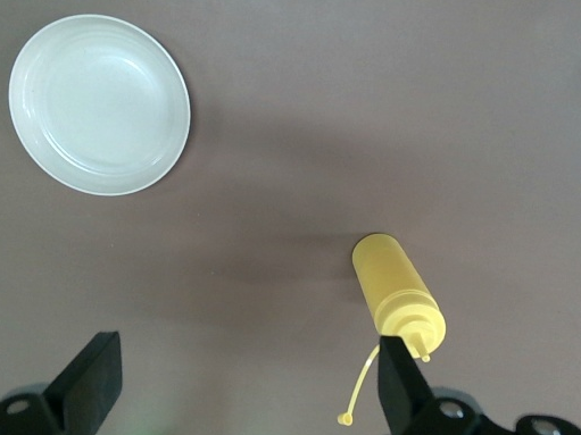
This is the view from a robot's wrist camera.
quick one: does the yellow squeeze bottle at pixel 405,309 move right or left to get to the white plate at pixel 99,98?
left
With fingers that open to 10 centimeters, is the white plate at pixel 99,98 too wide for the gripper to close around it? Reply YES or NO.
YES
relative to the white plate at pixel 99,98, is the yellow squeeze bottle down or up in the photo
down
